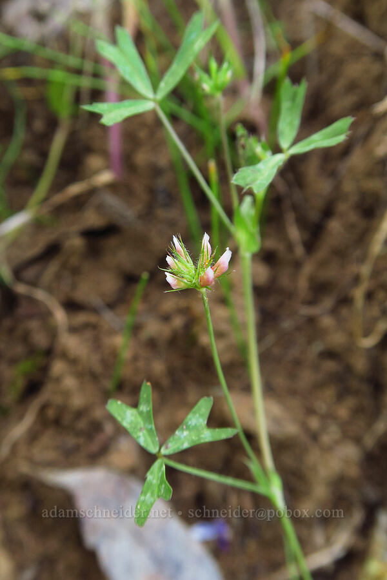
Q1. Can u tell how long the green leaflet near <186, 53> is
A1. 15 millimeters

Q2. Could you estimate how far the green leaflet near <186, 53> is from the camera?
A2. 96 millimeters

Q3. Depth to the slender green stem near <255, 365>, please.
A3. 105 millimeters

